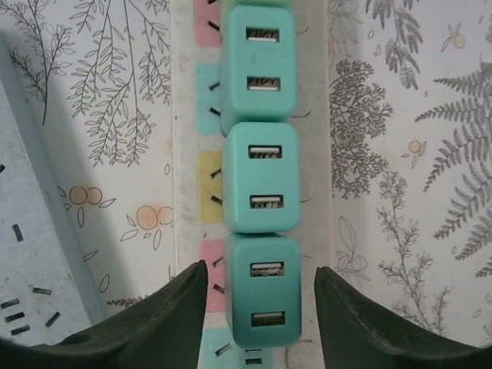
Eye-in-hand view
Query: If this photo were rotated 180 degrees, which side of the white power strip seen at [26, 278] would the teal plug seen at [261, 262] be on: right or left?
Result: left
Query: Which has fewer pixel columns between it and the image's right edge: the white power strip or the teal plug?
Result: the teal plug
